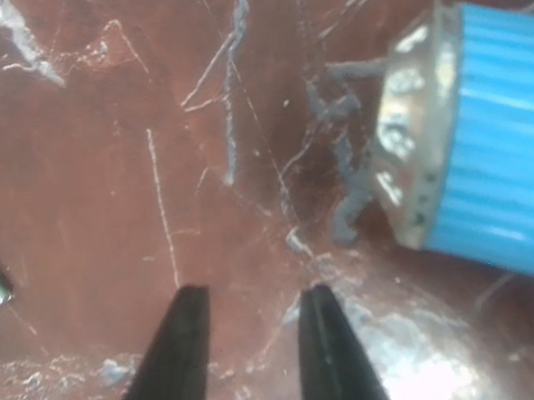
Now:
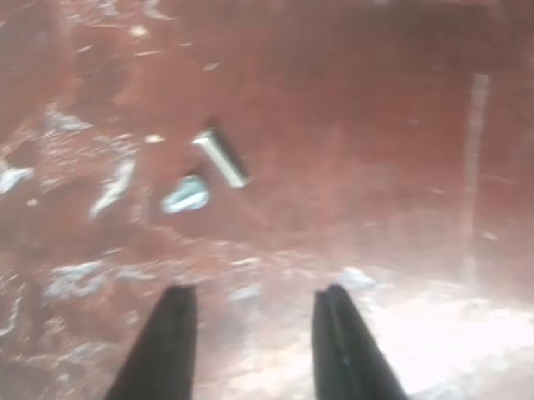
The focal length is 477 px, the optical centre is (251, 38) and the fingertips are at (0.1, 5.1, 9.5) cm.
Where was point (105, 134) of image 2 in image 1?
out of view
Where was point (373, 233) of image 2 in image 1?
[113, 319]
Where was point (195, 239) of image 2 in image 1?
out of view
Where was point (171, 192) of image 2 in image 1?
out of view
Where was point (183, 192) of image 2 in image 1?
out of view
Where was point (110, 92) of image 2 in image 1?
out of view
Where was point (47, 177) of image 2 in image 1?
out of view
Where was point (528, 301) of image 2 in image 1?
[244, 355]
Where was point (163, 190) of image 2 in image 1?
out of view
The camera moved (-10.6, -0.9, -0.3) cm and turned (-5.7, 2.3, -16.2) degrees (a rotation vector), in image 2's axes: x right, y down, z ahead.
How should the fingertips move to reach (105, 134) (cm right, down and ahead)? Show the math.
Match in image 1: out of view, so can't triangulate
Estimated depth ≈ 19.8 cm
Right of the camera ≈ -6.1 cm
Down from the camera ≈ 3.7 cm
Offset = (right, down, depth) − fingertips = (-6.1, 3.7, 19.8) − (0.1, 5.1, 9.5) = (-6.2, -1.4, 10.3) cm
Between the fingers? no
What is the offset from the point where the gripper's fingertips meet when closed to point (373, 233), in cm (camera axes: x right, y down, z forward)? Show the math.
Match in image 1: (113, 319)
Lens distortion: small
Corrected for the turn = (113, 319) rotated by (5.7, -2.3, 16.2) degrees = (35, 213)
Shift in x = 35 − 373 = -338 px
Pixels from centre = 35 − 251 = -216 px
Depth = (focal length × move right − pixels from centre × move ahead) / shift = (477 × (-10.6) − (-216) × (-0.3)) / (-338) = (-5056.2 − 64.8) / (-338) = -5121 / (-338) = 15.2 cm
Right of the camera ≈ 3.9 cm
Down from the camera ≈ 5.8 cm
Offset = (right, down, depth) − fingertips = (3.9, 5.8, 15.2) − (0.1, 5.1, 9.5) = (3.8, 0.7, 5.7) cm
Between the fingers? no
